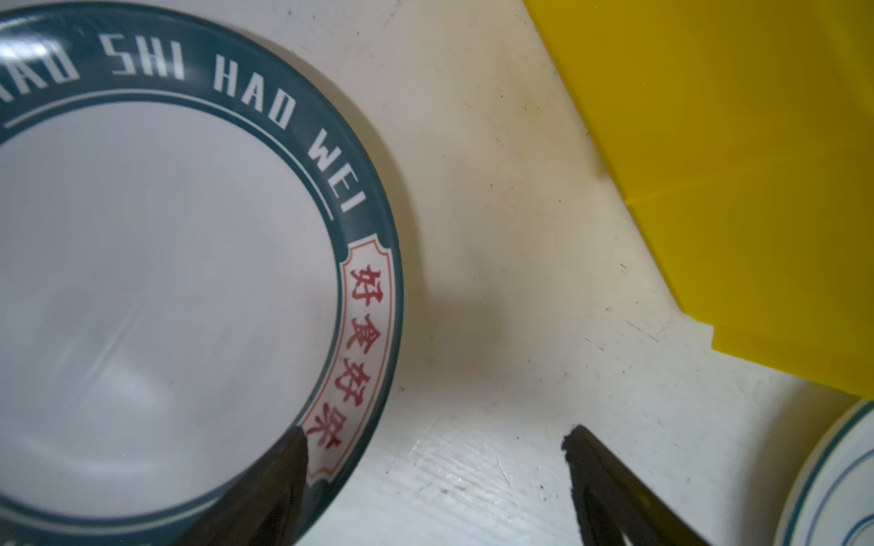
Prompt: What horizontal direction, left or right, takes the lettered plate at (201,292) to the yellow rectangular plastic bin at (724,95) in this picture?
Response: Right

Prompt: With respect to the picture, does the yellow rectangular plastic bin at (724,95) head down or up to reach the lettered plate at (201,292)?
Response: Down

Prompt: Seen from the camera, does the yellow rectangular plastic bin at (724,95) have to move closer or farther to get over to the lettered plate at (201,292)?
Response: Farther

